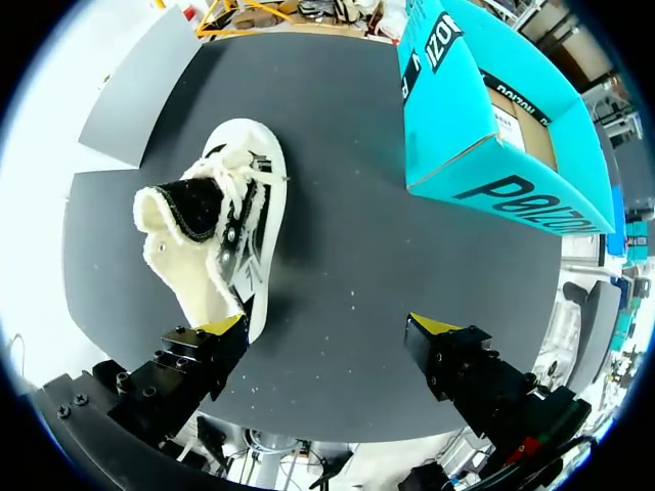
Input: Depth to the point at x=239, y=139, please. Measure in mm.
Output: 173 millimeters
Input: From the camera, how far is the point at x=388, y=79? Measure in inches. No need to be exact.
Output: 10 inches
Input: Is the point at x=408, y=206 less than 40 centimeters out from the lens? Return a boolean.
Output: True
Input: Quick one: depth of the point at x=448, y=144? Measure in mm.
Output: 137 millimeters
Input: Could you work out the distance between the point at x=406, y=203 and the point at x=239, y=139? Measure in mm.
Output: 193 millimeters
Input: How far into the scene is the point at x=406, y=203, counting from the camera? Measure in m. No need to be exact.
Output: 0.24 meters
